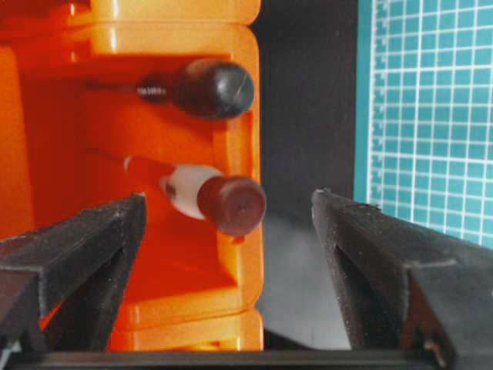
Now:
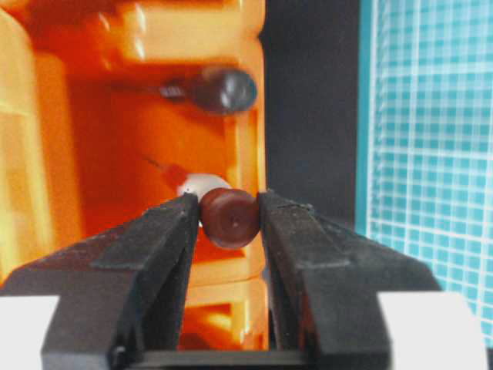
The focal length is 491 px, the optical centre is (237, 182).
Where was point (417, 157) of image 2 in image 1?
[422, 163]
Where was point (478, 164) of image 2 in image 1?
out of view
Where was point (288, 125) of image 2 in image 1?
[278, 127]
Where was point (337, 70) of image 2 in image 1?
[333, 67]
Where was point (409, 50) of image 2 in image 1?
[411, 44]
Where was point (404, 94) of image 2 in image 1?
[407, 93]
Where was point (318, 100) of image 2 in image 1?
[312, 100]
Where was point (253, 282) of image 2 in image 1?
[246, 316]
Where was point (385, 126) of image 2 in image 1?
[387, 128]
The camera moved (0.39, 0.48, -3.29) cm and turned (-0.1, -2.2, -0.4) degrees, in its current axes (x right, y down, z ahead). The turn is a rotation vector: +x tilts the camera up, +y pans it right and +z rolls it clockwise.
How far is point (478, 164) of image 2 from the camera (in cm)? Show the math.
Same point in image 1: out of view, so can't triangulate
Depth ≈ 28.5 cm
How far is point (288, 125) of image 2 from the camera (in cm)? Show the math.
Same point in image 1: (278, 127)
Lens distortion: small
Without the rotation = (278, 127) rotated by (0.1, 2.2, 0.4) degrees = (297, 126)
Disparity in x = 297 - 288 = 9 px, too small to triangulate
Depth ≈ 38.9 cm
